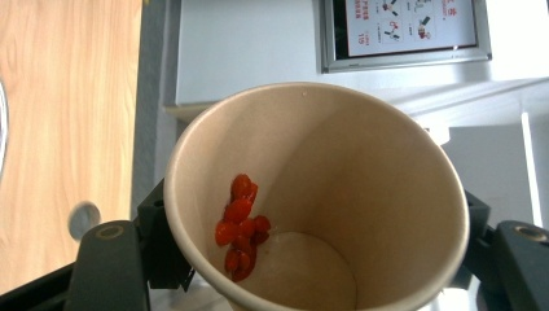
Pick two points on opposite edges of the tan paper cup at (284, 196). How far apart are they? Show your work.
True span ≈ 7.4 cm
Edge pixels: (165, 196), (465, 196)
Span in the image = 465 - 165 = 300 px
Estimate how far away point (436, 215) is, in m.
0.075
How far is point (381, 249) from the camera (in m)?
0.100
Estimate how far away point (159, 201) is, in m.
0.076
